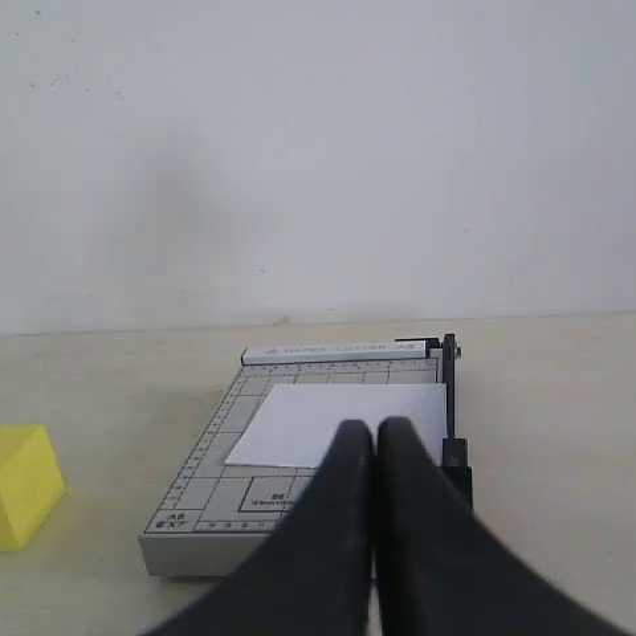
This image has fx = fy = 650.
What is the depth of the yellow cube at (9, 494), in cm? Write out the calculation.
Physical span ≈ 8.2 cm
Endpoints: (9, 427), (9, 550)
Apparent span = 550 - 427 = 123 px
Depth = focal length × physical span / apparent span = 650 × 8.2 / 123 = 43.3 cm
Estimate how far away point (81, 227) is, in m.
0.715
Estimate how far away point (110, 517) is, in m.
0.459
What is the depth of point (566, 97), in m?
0.602
